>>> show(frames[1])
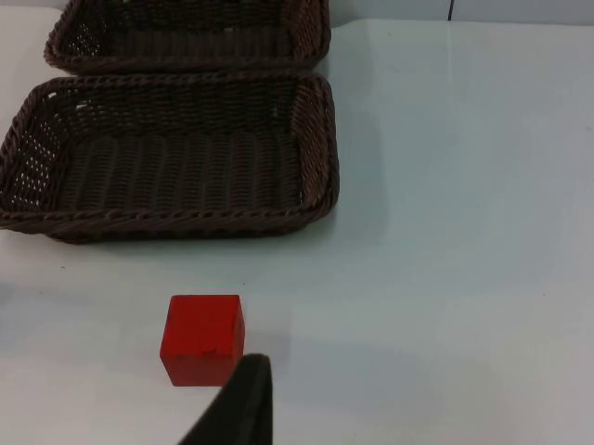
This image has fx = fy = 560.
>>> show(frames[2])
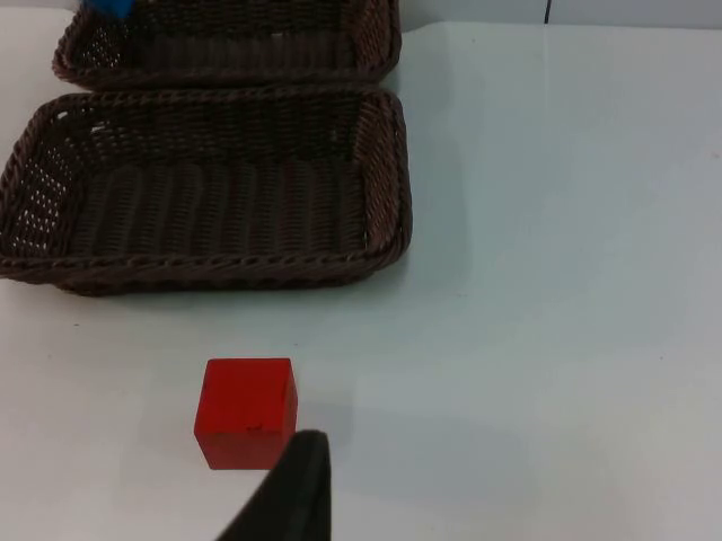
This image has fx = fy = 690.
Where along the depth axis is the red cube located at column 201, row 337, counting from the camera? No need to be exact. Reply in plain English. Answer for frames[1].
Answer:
It's roughly 383 millimetres from the lens.
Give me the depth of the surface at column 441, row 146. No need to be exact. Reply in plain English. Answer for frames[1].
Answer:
It's 563 millimetres away.
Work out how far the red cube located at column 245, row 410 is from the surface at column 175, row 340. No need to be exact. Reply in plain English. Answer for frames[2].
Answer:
approx 116 millimetres
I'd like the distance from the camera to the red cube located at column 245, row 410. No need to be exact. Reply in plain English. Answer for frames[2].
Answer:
Roughly 382 millimetres.
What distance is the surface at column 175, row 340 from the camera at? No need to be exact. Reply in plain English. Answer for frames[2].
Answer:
It's about 474 millimetres away.
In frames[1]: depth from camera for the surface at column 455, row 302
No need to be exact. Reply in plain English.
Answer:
The depth is 446 millimetres.
